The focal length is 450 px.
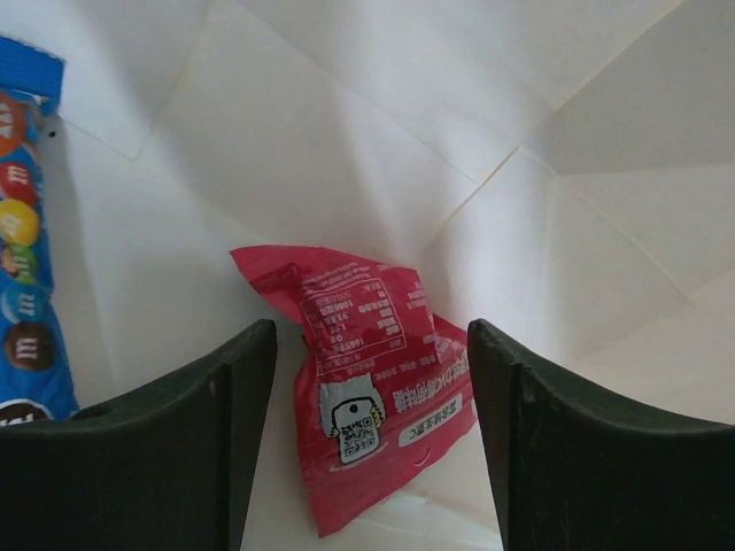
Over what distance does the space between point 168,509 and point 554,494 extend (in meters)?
0.066

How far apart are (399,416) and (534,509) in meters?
0.064

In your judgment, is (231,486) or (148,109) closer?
(231,486)

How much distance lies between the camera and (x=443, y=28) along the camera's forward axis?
20.4cm

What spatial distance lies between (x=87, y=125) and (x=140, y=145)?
0.049 feet

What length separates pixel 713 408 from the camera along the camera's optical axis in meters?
0.268

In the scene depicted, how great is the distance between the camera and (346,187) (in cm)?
17.2

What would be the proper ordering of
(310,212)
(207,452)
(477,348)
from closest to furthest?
(207,452) → (477,348) → (310,212)

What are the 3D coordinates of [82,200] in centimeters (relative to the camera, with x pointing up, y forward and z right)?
(2.4, 13.1, -8.6)

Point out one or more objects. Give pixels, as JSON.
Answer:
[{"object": "red packet", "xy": [368, 390]}, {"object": "blue packet", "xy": [24, 230]}]

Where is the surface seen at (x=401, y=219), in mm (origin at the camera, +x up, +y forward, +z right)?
(25, 182, 11)

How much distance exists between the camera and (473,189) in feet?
0.659

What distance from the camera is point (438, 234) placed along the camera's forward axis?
18.9 cm

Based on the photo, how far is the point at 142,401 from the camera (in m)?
0.083

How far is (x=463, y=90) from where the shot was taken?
0.205 m

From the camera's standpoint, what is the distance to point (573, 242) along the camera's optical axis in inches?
8.94

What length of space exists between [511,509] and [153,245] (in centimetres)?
12.5

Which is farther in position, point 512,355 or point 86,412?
point 512,355
